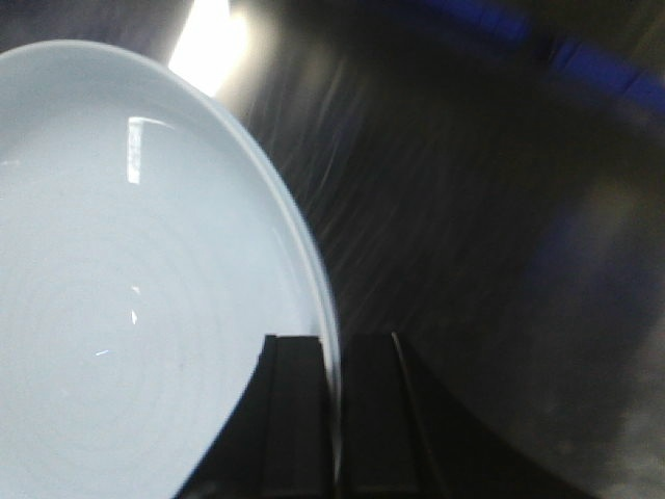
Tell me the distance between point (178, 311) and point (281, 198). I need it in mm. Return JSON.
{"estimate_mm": 121}
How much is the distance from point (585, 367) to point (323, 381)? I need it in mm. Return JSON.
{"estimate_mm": 213}
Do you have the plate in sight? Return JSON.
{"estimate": true}
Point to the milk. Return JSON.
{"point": null}
